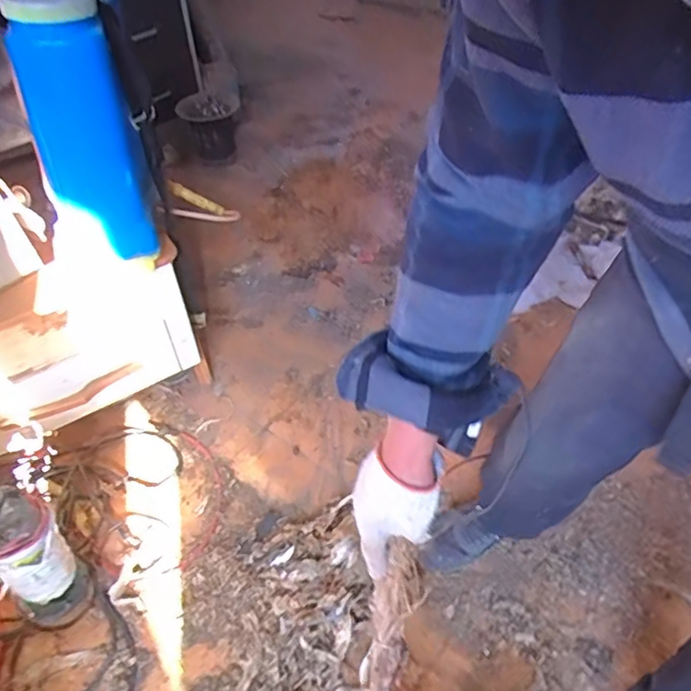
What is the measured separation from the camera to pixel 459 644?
1.021 metres

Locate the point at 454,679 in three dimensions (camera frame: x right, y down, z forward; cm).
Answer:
(18.6, 57.3, 97.8)

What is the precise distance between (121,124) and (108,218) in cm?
16.6

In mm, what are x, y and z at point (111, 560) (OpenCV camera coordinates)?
(-461, 425, 1110)

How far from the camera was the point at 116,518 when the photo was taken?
3.971 feet

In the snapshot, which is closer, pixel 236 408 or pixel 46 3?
pixel 46 3

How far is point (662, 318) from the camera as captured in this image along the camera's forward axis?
0.525 m

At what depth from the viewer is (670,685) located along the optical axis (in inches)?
28.87

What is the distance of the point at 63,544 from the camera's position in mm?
952

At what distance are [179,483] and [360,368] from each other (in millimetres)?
879

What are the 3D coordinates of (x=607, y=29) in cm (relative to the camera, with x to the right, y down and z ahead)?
(10.1, -12.1, 24.0)

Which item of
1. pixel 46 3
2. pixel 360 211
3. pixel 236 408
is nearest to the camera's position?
pixel 46 3

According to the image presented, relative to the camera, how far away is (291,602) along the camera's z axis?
1.038m

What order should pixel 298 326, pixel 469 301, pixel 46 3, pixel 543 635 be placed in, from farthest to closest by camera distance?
pixel 298 326, pixel 543 635, pixel 46 3, pixel 469 301

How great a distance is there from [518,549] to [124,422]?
91.8cm

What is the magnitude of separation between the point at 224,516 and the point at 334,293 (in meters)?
0.752

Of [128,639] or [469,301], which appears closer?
[469,301]

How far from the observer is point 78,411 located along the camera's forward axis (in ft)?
4.093

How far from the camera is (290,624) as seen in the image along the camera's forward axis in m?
1.011

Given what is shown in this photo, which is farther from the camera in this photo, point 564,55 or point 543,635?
point 543,635

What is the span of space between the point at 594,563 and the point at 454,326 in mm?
852

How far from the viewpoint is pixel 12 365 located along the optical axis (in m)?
1.168

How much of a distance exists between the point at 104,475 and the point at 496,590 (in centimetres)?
84.4
